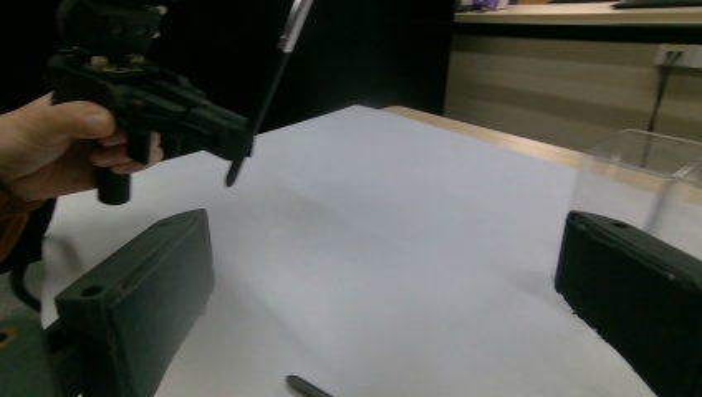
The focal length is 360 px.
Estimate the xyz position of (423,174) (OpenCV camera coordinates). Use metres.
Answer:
(0.085, -0.027, 0.420)

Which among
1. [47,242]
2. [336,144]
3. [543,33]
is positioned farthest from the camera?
[543,33]

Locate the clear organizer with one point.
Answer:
[636,177]

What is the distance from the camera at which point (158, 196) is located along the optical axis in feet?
1.38

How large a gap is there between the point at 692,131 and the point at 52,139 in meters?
1.58

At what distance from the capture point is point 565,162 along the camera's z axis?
1.531 feet

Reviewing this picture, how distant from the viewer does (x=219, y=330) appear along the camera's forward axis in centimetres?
24.4

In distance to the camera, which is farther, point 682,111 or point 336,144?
point 682,111

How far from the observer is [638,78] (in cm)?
117.9

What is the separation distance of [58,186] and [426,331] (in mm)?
284

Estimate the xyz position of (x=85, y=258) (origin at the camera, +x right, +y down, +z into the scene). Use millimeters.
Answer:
(-240, 56, 323)

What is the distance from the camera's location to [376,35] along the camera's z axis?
1058mm

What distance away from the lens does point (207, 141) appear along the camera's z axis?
0.22 meters

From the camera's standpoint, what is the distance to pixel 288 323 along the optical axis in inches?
9.63

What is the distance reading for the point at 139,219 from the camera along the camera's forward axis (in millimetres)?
377

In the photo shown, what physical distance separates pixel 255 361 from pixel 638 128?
1496 mm

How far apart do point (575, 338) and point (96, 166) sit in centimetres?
34.9

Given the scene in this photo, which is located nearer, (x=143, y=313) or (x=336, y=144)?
(x=143, y=313)
